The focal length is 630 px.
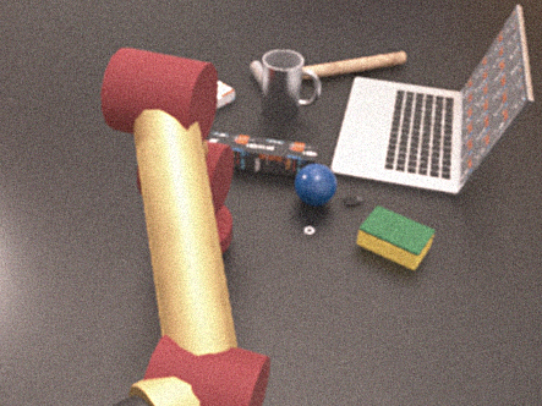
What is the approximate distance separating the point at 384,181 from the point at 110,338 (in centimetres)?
52.0

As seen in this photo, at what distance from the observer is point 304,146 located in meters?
1.09

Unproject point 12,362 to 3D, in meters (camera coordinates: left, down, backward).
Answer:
(0.327, 0.202, -0.784)

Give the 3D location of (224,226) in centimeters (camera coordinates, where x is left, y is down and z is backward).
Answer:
(6.9, 3.5, -93.5)

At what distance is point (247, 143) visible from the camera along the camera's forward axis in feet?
3.56

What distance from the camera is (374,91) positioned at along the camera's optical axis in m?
1.28

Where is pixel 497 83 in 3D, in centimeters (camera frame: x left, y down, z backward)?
(-37.8, -19.9, -108.3)

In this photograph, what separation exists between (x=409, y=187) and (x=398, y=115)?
0.665 feet

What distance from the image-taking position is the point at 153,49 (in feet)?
4.59

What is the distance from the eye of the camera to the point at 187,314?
0.63 meters

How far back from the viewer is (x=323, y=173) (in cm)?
99.2

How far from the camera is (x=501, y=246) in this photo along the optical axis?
979mm

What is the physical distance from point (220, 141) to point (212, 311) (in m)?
0.50

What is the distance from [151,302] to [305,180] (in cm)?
30.6

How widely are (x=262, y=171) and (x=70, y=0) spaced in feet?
2.66

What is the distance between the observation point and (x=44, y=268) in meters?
0.90

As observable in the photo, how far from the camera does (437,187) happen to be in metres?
1.06
